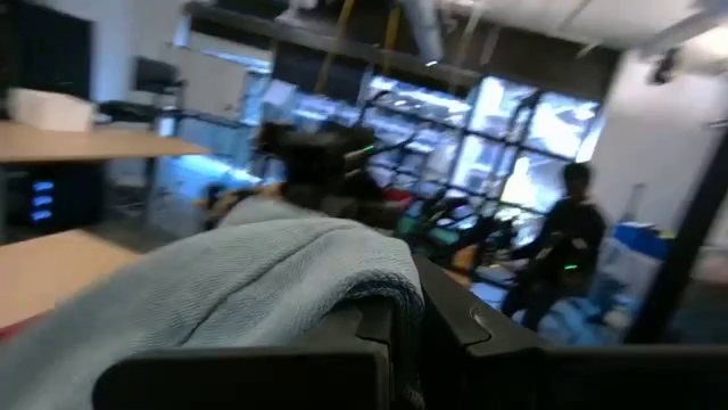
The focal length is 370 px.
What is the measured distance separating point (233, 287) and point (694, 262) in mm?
707

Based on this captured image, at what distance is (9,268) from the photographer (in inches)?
38.10

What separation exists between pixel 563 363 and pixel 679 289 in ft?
2.33

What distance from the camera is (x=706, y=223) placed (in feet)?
1.74

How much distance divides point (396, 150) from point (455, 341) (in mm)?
4203

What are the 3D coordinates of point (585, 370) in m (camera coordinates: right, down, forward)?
(0.021, 0.016, 0.035)

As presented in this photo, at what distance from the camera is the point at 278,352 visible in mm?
35

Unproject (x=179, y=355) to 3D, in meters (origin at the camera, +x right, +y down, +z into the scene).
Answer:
(-0.018, 0.014, 0.035)

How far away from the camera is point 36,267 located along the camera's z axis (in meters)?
1.01

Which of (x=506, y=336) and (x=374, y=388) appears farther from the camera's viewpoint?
(x=506, y=336)

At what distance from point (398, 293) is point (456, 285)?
0.046ft

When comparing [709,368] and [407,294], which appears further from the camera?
[407,294]

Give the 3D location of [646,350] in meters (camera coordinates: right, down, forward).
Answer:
(0.027, 0.014, 0.035)

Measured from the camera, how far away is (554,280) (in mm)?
2366

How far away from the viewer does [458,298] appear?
2.95 inches

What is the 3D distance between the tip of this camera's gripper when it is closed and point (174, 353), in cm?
8.0

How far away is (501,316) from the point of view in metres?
0.07

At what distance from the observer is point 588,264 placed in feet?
7.57

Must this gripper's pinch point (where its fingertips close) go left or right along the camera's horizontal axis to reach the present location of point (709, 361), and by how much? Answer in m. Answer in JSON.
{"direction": "right", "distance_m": 0.022}

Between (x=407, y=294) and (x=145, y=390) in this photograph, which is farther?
(x=407, y=294)

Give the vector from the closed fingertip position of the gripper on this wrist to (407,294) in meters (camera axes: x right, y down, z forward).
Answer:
(-0.001, -0.001, -0.030)

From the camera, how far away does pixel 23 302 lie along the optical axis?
86.3cm

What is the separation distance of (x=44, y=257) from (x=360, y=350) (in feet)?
4.57

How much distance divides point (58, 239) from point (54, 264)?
0.571ft
